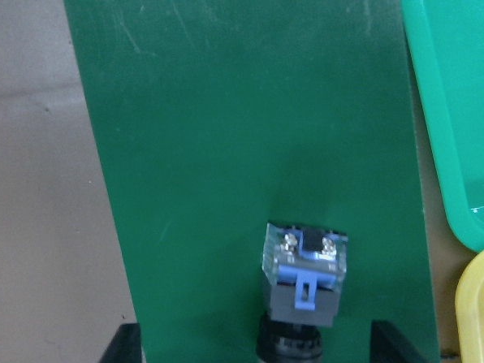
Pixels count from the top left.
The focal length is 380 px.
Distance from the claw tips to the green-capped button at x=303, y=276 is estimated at 0.032 meters.
